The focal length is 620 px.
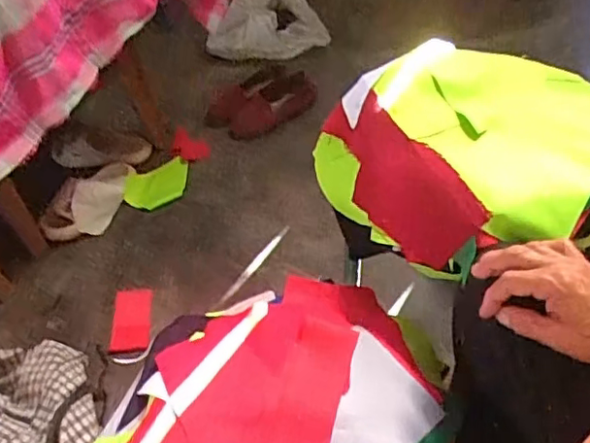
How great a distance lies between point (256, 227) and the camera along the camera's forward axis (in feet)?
4.486

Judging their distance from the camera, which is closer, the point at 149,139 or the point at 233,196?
the point at 233,196

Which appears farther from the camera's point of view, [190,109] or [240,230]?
[190,109]

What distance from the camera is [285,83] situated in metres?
1.765

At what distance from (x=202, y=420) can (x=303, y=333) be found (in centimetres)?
12.9

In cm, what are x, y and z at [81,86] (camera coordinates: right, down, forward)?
(-36.2, -22.9, 107.2)

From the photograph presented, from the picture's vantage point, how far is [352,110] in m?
0.793

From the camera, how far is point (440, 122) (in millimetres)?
718

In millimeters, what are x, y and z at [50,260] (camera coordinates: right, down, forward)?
(-506, 82, 1309)

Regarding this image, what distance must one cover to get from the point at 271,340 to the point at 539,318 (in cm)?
26.7

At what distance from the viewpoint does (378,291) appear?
45.56 inches

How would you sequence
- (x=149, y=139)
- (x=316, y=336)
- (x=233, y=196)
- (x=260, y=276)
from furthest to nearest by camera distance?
(x=149, y=139) → (x=233, y=196) → (x=260, y=276) → (x=316, y=336)

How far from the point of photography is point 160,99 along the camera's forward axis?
154.9 cm

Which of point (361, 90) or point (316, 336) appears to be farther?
point (361, 90)

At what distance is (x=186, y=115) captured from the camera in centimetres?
162.2

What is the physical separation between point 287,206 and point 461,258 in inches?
31.05

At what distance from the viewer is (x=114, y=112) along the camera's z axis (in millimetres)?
1528

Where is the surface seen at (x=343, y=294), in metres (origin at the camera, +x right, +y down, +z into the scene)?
(0.053, 0.081, 0.678)

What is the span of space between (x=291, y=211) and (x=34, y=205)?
1.754ft

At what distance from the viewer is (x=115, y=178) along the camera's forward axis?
1.439 metres

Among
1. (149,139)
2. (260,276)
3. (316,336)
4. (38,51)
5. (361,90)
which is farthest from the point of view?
(149,139)

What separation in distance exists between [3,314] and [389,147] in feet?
2.862

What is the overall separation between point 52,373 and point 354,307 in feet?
2.003
